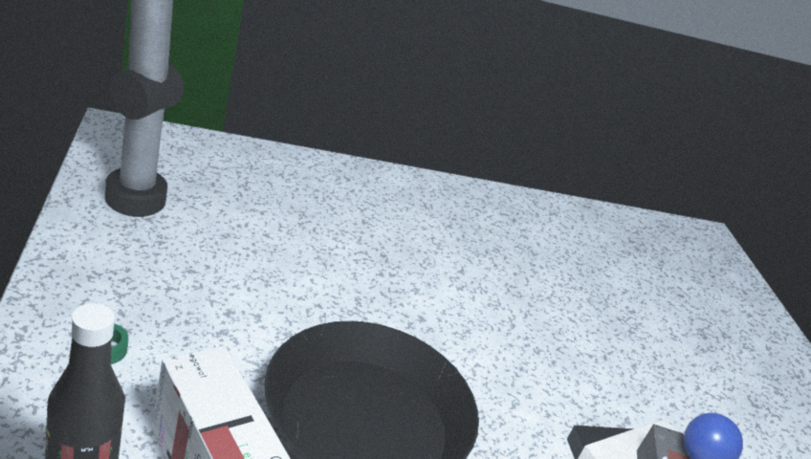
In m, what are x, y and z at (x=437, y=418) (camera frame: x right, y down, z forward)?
(0.037, 0.218, 0.956)

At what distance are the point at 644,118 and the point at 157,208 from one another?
3.311 meters

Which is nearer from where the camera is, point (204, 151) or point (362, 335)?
point (362, 335)

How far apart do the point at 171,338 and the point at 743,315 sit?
896mm

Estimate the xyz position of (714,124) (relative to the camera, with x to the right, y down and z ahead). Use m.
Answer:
(1.579, -0.535, 4.219)

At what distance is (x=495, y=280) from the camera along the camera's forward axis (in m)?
1.221

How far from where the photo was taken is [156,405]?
0.821m

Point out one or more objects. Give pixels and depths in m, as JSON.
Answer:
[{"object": "bottle", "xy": [87, 393], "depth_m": 0.648}]

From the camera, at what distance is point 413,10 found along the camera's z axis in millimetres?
4417

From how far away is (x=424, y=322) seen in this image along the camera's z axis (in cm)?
109.7

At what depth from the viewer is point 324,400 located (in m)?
0.932

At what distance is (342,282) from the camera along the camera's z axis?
3.676ft

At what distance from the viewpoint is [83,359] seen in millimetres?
632

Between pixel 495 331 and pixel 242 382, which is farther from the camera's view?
pixel 495 331

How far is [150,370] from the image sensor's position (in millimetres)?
905

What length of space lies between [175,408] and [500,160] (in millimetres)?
2580

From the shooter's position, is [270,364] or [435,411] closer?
[270,364]

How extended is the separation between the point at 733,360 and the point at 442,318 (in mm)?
450
